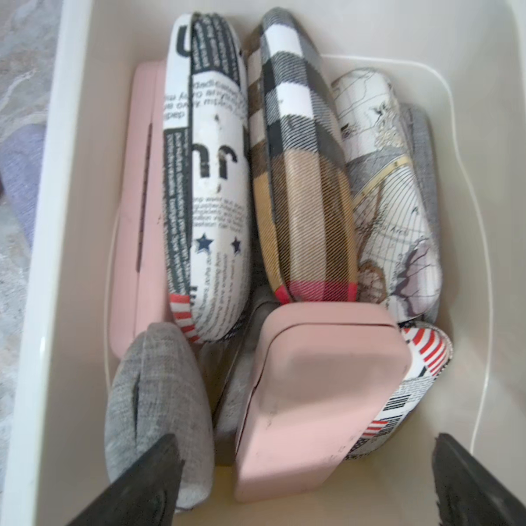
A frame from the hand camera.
need to line the fingers up with the pink case at (333, 357), which way, left or right?
right

